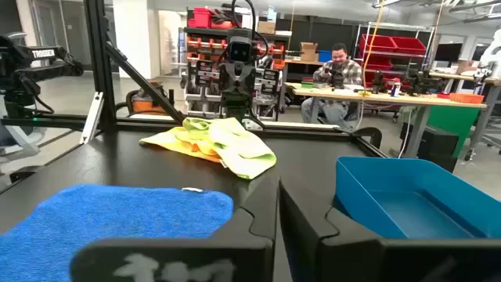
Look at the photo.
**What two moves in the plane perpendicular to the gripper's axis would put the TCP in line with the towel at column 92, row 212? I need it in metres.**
left by 0.238 metres; down by 0.165 metres

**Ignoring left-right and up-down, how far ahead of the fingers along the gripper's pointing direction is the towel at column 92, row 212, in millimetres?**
205 millimetres

